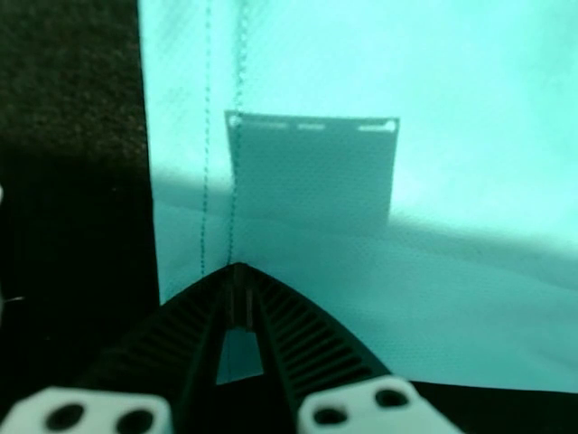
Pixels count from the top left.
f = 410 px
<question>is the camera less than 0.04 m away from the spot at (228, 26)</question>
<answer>No</answer>
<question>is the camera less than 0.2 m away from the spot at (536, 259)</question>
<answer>Yes</answer>
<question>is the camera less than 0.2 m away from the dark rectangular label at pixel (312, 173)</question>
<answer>Yes</answer>
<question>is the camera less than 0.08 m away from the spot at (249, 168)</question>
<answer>No</answer>
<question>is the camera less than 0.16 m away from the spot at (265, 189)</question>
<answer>Yes</answer>
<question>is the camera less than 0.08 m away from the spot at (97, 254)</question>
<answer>No</answer>
